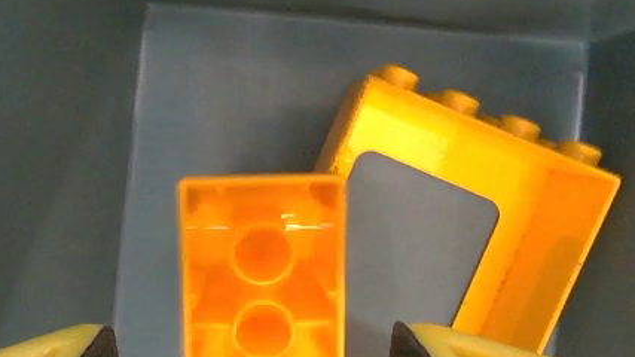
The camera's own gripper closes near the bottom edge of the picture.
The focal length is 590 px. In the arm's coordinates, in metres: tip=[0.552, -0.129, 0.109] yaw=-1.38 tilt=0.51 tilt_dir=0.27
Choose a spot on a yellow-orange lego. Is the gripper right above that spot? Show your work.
Yellow-orange lego: at (549, 191)
Spot straight below the gripper: (264, 269)
Offset right in the image ≈ 0.079 m
Offset up in the image ≈ 0.022 m
Image right, in the arm's axes = (cos(yaw), sin(yaw)) = (cos(-1.38), sin(-1.38)) = (0.190, -0.982)
Image up, in the arm's axes = (-sin(yaw), cos(yaw)) = (0.982, 0.190)
Move = offset right × image right + offset up × image up = 0.079 × (0.190, -0.982) + 0.022 × (0.982, 0.190) = (0.037, -0.073) m
Target = tip + move = (0.552, -0.129) + (0.037, -0.073) = (0.589, -0.202) m
Length of the move = √(0.037² + (-0.073)²) = 0.082 m
Lined up (within 0.02 m)? 0.082 ≥ 0.02, so no
